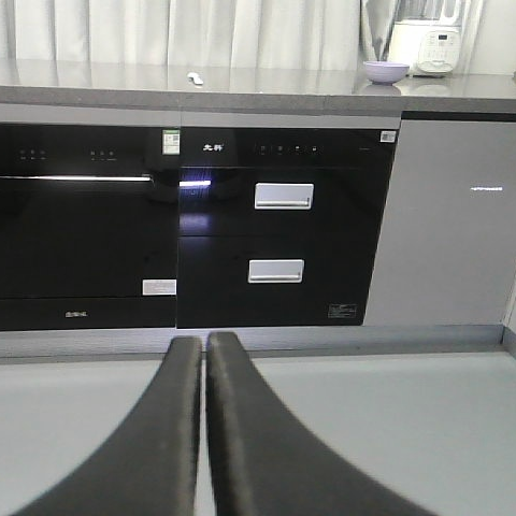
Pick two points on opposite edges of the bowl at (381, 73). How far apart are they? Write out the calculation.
Physical size ≈ 10.8 cm
Endpoints: (366, 73), (405, 73)
Size in the image = 405 - 366 = 39 px
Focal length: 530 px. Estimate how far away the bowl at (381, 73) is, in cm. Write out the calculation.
Distance = focal length · physical size / size in the image = 530 · 10.8 / 39 = 146.8 cm
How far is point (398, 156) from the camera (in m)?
1.449
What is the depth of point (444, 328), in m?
1.757
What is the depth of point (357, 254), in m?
1.581
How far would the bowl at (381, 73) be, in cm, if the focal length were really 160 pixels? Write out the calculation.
Distance = focal length · physical size / size in the image = 160 · 10.8 / 39 = 44.3 cm
